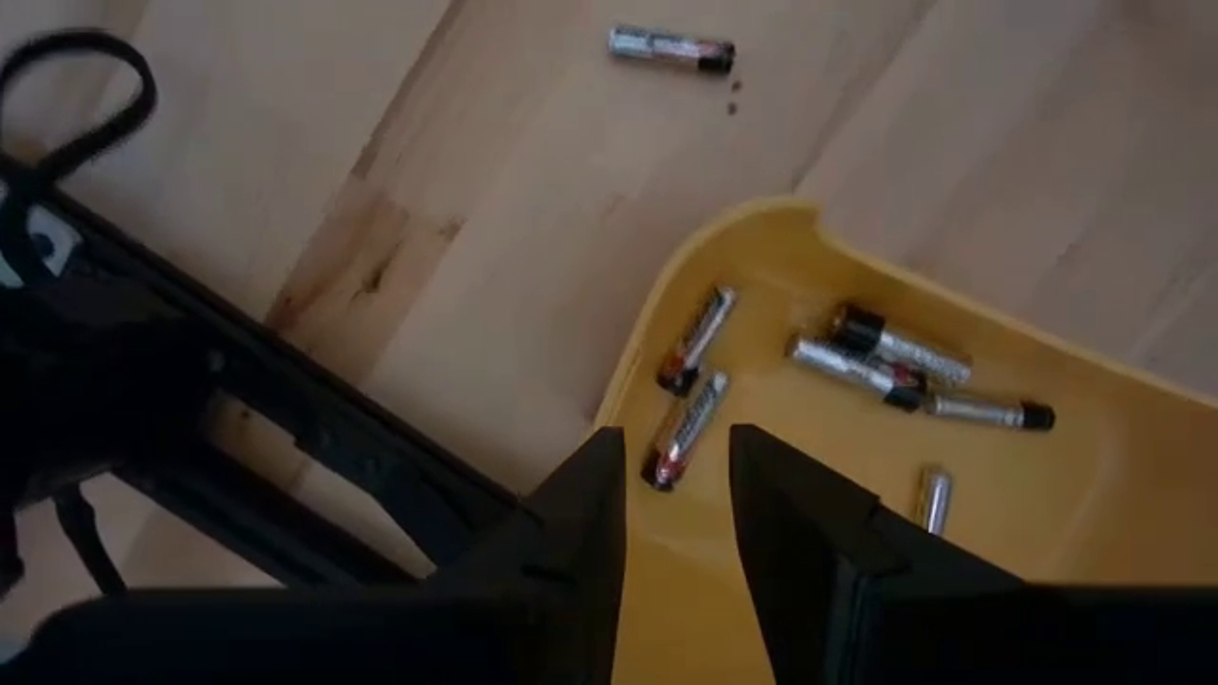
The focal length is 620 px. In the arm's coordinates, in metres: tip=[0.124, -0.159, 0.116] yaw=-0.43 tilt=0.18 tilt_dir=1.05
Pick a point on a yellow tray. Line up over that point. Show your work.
Yellow tray: at (1085, 501)
Where the gripper would land: (637, 346)
Offset right in the image ≈ 0.169 m
Offset up in the image ≈ -0.060 m
Image right, in the arm's axes = (cos(yaw), sin(yaw)) = (cos(-0.43), sin(-0.43)) = (0.909, -0.417)
Image up, in the arm's axes = (-sin(yaw), cos(yaw)) = (0.417, 0.909)
Move = offset right × image right + offset up × image up = 0.169 × (0.909, -0.417) + (-0.060) × (0.417, 0.909) = (0.129, -0.125) m
Target = tip + move = (0.124, -0.159) + (0.129, -0.125) = (0.253, -0.284) m
Distance to move = √(0.129² + (-0.125)²) = 0.180 m
Already lined up (within 0.02 m)? 0.180 ≥ 0.02, so no
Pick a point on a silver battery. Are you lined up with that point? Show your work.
Silver battery: at (937, 478)
Where the gripper would land: (637, 346)
Offset right in the image ≈ 0.112 m
Offset up in the image ≈ -0.051 m
Image right, in the arm's axes = (cos(yaw), sin(yaw)) = (cos(-0.43), sin(-0.43)) = (0.909, -0.417)
Image up, in the arm's axes = (-sin(yaw), cos(yaw)) = (0.417, 0.909)
Move = offset right × image right + offset up × image up = 0.112 × (0.909, -0.417) + (-0.051) × (0.417, 0.909) = (0.081, -0.093) m
Target = tip + move = (0.124, -0.159) + (0.081, -0.093) = (0.205, -0.252) m
Distance to move = √(0.081² + (-0.093)²) = 0.123 m
Lined up (within 0.02 m)? 0.123 ≥ 0.02, so no
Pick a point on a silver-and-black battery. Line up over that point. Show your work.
Silver-and-black battery: at (899, 383)
Where the gripper would land: (637, 346)
Offset right in the image ≈ 0.091 m
Offset up in the image ≈ -0.012 m
Image right, in the arm's axes = (cos(yaw), sin(yaw)) = (cos(-0.43), sin(-0.43)) = (0.909, -0.417)
Image up, in the arm's axes = (-sin(yaw), cos(yaw)) = (0.417, 0.909)
Move = offset right × image right + offset up × image up = 0.091 × (0.909, -0.417) + (-0.012) × (0.417, 0.909) = (0.078, -0.049) m
Target = tip + move = (0.124, -0.159) + (0.078, -0.049) = (0.202, -0.208) m
Distance to move = √(0.078² + (-0.049)²) = 0.092 m
Already lined up (within 0.02 m)? 0.092 ≥ 0.02, so no
